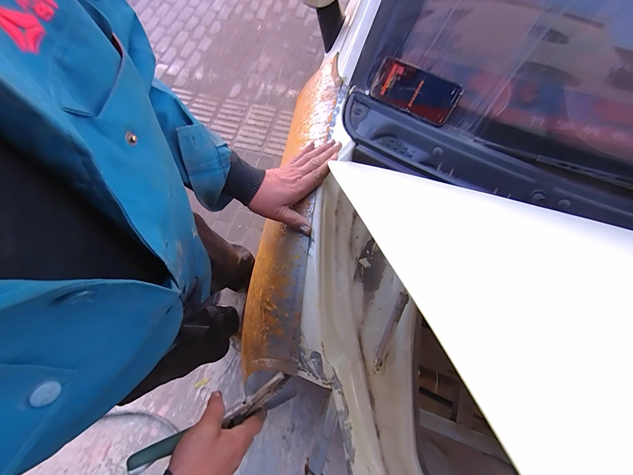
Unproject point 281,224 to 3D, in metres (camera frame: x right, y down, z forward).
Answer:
(-0.063, -0.023, 0.508)

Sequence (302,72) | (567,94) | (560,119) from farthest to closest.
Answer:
(302,72), (560,119), (567,94)

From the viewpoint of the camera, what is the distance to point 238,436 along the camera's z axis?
0.381 metres

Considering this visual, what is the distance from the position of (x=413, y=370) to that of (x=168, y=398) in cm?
112.4

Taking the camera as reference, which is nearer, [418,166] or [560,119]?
[418,166]

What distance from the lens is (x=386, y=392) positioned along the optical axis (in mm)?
468

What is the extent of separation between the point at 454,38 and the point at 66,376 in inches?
55.44

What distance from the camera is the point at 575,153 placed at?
45.2 centimetres

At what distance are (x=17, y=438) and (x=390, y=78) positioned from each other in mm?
664

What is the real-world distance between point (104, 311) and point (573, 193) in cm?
65.2

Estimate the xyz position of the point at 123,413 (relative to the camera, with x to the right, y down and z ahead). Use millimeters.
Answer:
(-754, 688, 1093)

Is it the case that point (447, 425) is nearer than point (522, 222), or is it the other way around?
point (522, 222)

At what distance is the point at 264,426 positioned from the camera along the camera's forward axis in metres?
1.097

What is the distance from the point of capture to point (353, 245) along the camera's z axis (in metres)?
0.524

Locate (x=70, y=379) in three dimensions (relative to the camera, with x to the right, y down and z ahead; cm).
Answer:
(-16.5, 9.5, 18.8)

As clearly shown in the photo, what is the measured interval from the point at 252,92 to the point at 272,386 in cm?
203.2

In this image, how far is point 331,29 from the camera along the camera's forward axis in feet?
2.322

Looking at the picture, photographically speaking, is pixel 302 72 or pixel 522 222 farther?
pixel 302 72

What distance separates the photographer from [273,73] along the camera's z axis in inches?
78.99

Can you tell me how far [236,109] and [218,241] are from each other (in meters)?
1.495

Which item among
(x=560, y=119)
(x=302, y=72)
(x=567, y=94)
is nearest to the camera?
(x=567, y=94)

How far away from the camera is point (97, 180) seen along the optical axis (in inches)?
6.32

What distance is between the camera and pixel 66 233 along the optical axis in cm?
19.9
